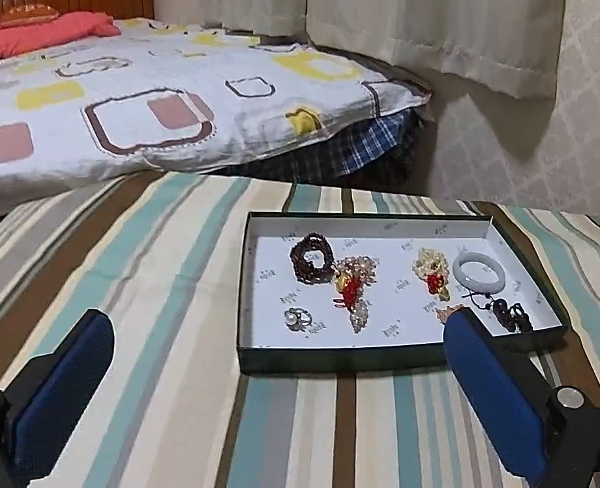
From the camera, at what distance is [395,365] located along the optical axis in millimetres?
336

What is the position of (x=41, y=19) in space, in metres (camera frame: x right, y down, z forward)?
(-1.378, -1.164, 1.562)

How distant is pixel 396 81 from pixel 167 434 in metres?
1.088

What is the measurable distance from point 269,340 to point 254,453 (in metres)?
0.114

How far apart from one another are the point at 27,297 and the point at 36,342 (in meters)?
0.070

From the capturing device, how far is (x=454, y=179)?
1.156 meters

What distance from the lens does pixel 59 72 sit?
1006 mm

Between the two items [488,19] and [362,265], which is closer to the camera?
[362,265]

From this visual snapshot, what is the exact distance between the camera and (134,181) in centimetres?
60.0

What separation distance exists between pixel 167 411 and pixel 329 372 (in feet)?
0.457

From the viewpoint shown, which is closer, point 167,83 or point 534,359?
point 534,359

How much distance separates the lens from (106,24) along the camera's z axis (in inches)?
68.56

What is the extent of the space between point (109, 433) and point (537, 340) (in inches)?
15.43

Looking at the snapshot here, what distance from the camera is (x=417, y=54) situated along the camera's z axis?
0.973 meters

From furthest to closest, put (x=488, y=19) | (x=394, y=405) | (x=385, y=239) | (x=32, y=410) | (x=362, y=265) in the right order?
(x=488, y=19) → (x=385, y=239) → (x=362, y=265) → (x=394, y=405) → (x=32, y=410)

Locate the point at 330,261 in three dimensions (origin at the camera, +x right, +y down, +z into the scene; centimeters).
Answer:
(3.4, 1.9, 44.8)

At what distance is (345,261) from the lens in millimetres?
452

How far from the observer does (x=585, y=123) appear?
78.0 cm

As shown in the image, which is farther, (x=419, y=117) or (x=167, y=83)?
(x=419, y=117)

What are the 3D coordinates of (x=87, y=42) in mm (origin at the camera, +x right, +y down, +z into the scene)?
(-1012, -939, 1545)

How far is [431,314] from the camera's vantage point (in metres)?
0.400

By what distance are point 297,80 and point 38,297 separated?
82.8 centimetres

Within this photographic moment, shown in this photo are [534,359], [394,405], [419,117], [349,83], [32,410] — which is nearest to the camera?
[32,410]
